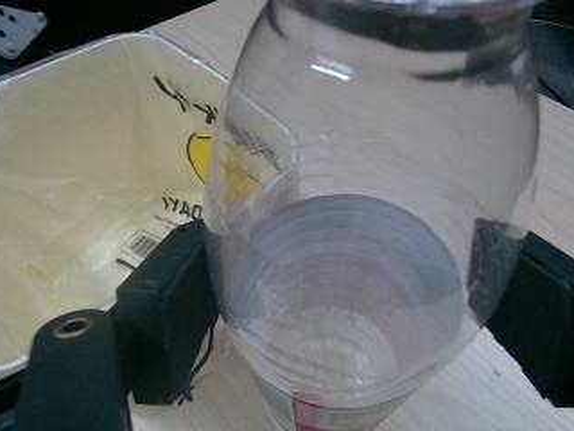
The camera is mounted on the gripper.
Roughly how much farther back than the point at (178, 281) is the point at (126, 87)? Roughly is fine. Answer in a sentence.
The point at (126, 87) is farther by 7 in.

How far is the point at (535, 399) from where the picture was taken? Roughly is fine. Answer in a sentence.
The point at (535, 399) sits about 9 in away.

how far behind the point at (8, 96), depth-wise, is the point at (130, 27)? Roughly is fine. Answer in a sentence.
The gap is 16 in.

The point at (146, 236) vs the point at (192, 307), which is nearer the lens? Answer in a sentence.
It's the point at (192, 307).

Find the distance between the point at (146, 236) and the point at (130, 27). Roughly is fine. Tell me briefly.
Close to 18 in.

